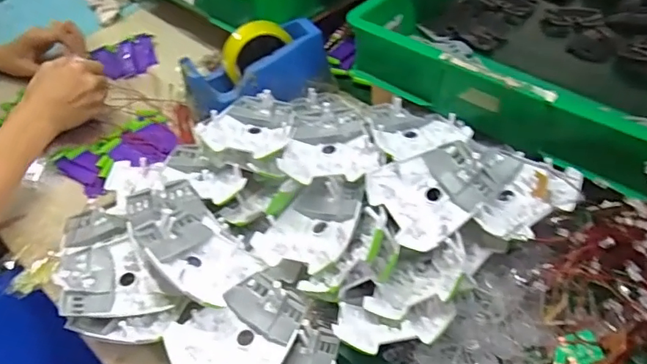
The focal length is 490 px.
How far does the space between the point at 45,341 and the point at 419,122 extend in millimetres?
552

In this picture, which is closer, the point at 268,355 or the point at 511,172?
the point at 268,355

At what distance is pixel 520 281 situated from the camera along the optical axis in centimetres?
44.8

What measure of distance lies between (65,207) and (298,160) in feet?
0.981

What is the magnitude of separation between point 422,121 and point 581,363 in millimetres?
290

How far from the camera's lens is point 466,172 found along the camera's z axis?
0.469m

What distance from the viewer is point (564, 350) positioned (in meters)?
0.384

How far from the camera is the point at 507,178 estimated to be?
1.578ft

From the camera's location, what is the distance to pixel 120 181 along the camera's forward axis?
564mm

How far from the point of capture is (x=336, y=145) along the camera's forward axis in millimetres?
544

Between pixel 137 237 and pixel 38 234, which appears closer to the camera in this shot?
pixel 137 237

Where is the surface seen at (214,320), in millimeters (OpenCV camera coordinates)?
(-98, 125, 452)

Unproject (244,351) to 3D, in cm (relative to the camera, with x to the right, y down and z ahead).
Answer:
(-6.9, 15.0, 44.0)

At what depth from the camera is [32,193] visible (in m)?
0.612

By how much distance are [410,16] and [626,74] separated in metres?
0.277

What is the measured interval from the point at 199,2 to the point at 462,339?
584 mm

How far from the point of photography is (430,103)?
21.35 inches

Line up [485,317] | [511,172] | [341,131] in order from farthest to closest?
1. [341,131]
2. [511,172]
3. [485,317]

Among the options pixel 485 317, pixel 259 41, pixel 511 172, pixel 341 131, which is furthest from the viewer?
pixel 259 41

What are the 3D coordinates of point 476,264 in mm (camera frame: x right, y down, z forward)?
(145, 78, 456)

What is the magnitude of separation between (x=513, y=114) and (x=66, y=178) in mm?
530

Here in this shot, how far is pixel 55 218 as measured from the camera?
1.959 ft

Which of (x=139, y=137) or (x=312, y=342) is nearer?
(x=312, y=342)
